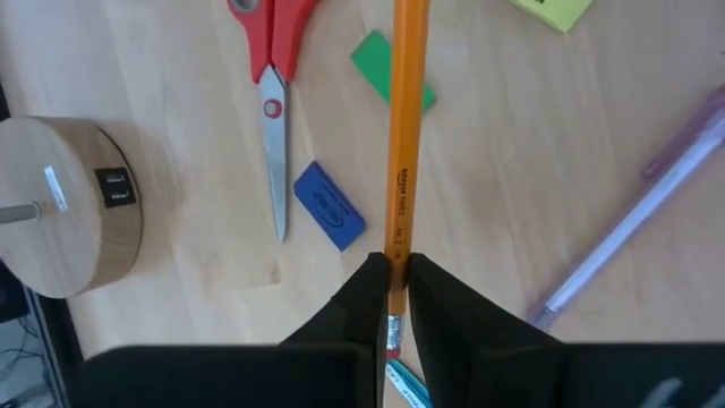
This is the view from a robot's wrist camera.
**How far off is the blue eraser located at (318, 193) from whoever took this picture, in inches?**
8.0

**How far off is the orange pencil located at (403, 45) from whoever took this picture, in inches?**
3.1

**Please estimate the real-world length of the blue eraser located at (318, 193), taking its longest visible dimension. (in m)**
0.048

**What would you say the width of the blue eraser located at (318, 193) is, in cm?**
2.1

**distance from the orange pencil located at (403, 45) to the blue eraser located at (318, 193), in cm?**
13.3

